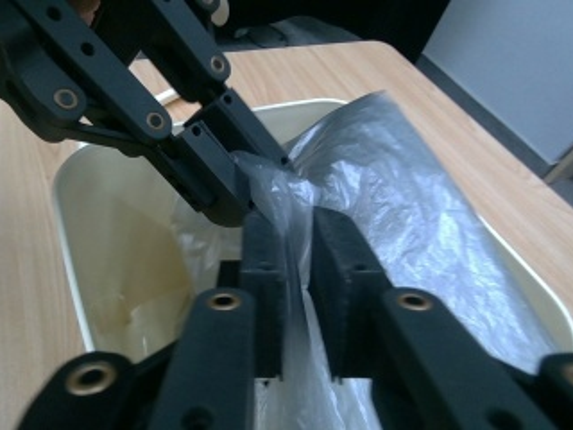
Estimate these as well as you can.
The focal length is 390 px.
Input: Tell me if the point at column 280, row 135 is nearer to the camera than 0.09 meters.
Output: no
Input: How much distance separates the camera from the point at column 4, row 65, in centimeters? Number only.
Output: 9.2
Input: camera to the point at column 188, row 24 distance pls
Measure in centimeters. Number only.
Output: 12.5
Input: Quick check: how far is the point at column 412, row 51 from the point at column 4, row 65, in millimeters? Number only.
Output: 1579
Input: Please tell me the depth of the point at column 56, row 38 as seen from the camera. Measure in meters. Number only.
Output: 0.096
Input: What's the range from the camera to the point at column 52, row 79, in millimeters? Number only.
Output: 97
